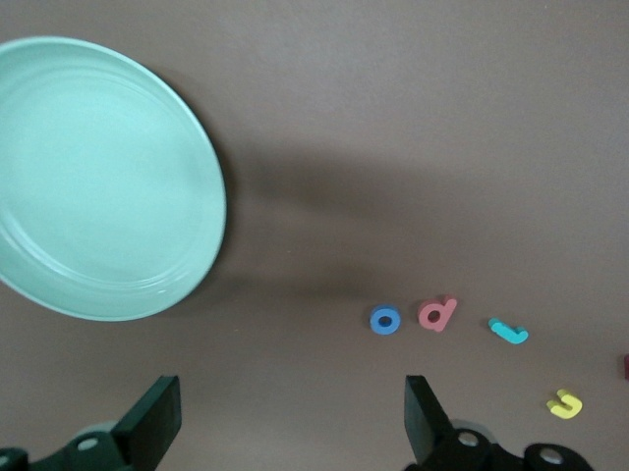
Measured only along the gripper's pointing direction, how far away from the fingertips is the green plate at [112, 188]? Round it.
about 13 cm
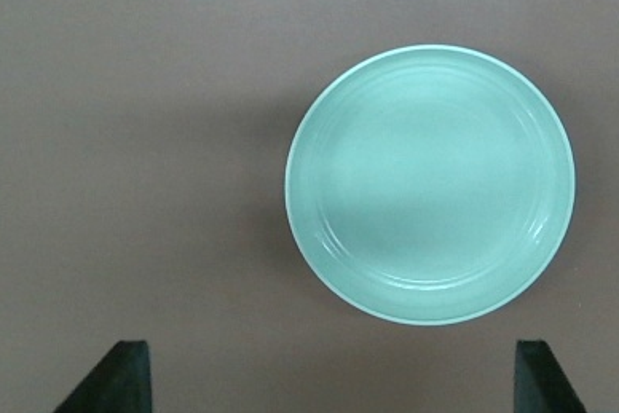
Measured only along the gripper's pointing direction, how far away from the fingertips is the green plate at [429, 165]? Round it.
about 28 cm
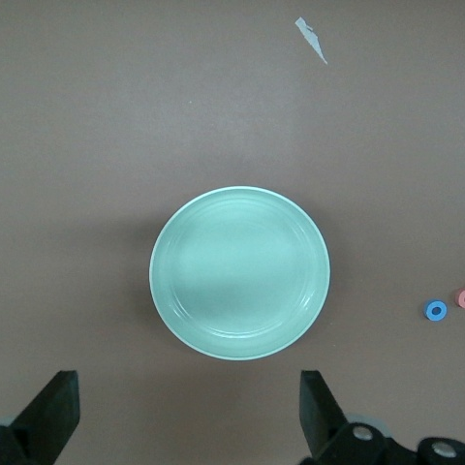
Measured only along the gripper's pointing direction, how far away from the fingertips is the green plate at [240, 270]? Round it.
about 27 cm
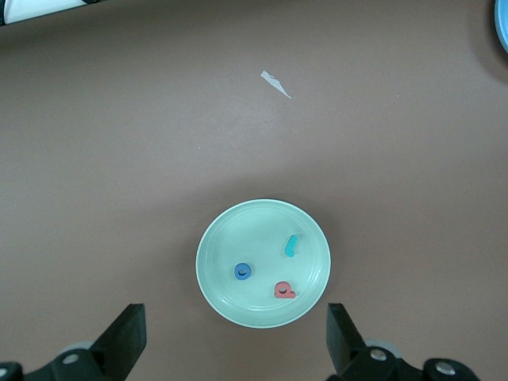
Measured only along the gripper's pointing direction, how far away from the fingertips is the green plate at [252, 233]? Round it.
about 30 cm
